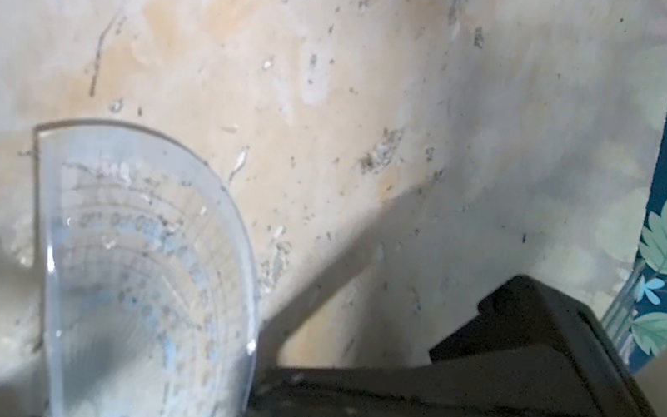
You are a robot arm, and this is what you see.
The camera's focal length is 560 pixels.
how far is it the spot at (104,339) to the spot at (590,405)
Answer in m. Best guess: 0.119 meters.
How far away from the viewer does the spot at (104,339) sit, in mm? It's roughly 101 millimeters from the lens.
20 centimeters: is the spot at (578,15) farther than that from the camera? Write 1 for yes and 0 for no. 1
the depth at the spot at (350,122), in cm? Roughly 15.8 centimeters.
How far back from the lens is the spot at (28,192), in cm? About 7.9 centimeters.
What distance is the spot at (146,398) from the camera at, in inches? About 4.5 inches.
